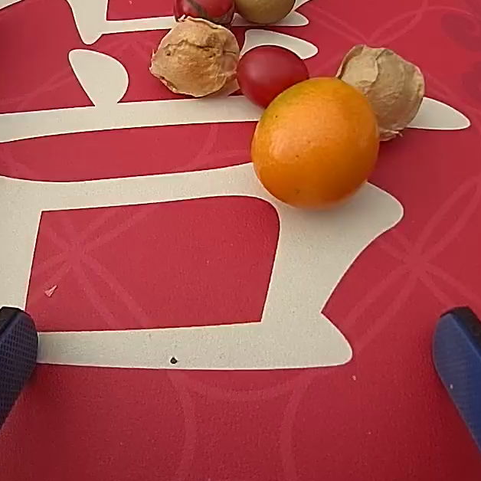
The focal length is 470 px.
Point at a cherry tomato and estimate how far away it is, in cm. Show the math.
Location: (270, 75)
Edges: (239, 90), (294, 52)
Size in pixels = sqrt((294 - 239)**2 + (90 - 52)**2) = 67 px
Real size ~ 2.1 cm
Depth = focal length * real size / size in pixels = 470 * 2.1 / 67 = 14.7 cm
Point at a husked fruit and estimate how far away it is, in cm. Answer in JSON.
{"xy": [381, 90], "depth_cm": 13.2}
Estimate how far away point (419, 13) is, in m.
0.193
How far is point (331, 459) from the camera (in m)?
0.094
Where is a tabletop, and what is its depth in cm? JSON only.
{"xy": [169, 462], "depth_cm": 9.4}
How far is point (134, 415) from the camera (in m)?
0.100
